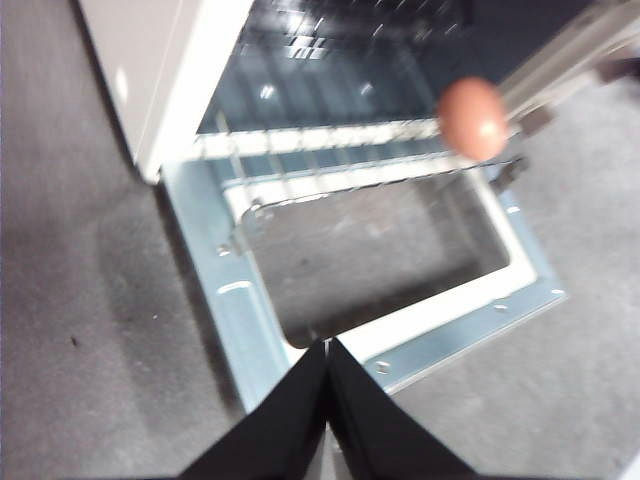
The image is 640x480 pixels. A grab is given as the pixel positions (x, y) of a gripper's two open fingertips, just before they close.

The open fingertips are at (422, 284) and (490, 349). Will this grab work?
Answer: Yes

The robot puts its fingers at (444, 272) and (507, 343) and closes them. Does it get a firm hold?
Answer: Yes

